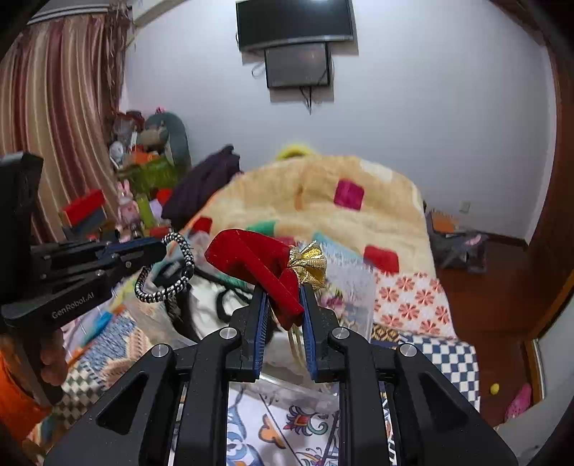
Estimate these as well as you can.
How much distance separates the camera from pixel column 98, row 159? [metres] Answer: 1.26 metres
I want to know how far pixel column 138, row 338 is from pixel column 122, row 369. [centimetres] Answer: 6 centimetres
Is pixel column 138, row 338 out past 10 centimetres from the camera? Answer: Yep
